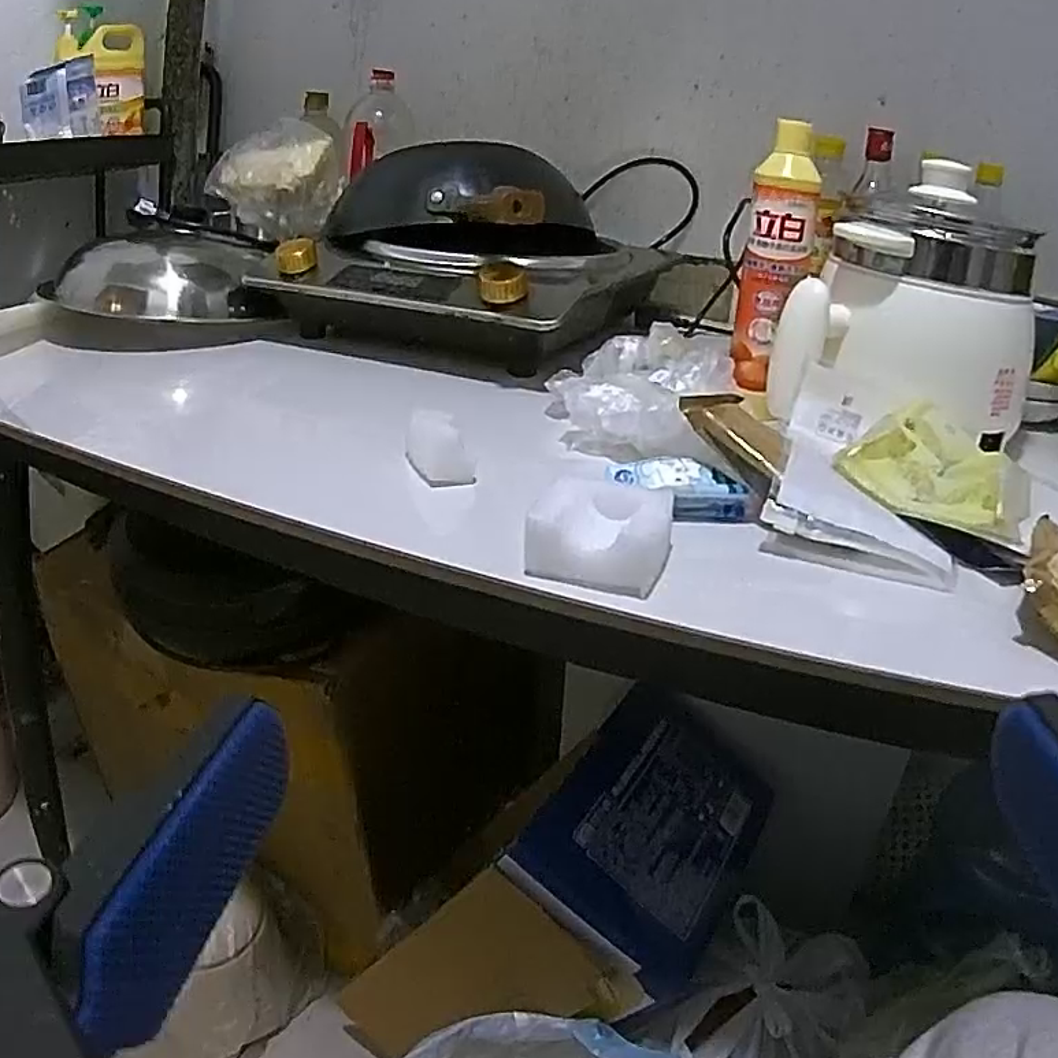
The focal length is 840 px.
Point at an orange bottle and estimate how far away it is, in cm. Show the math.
Pixel: (782, 236)
Edges: (755, 390), (798, 119)
Apparent size = √((798 − 755)² + (390 − 119)²) = 274 px
Actual size ≈ 21.6 cm
Depth = focal length × actual size / apparent size = 840 × 21.6 / 274 = 66.2 cm
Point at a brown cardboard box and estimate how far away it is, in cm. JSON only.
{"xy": [416, 730], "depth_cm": 78.7}
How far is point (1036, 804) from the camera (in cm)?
9.3
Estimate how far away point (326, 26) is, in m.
1.078
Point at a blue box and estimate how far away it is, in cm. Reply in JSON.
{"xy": [637, 853], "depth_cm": 62.5}
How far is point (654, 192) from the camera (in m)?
1.019
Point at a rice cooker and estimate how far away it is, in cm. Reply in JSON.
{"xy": [919, 304], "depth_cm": 56.1}
